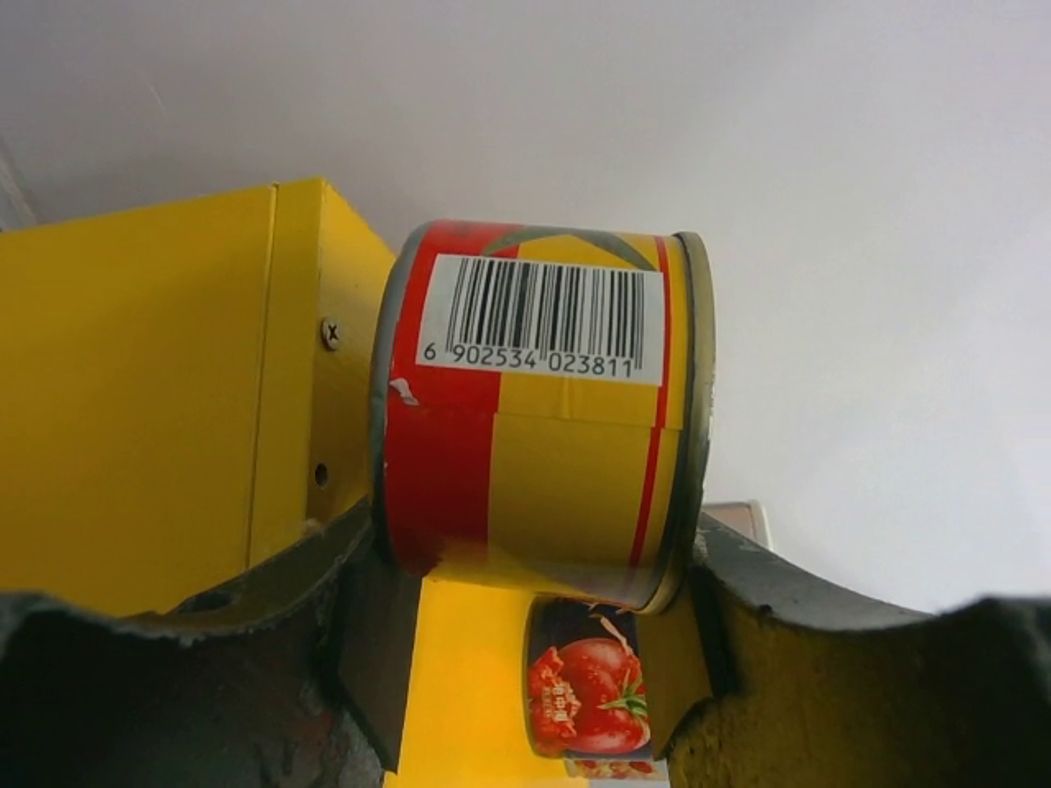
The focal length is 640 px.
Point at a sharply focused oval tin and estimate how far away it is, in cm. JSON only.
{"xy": [546, 353], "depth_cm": 9.5}
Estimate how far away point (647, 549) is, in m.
0.10
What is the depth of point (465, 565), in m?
0.10
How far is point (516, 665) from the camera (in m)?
0.28
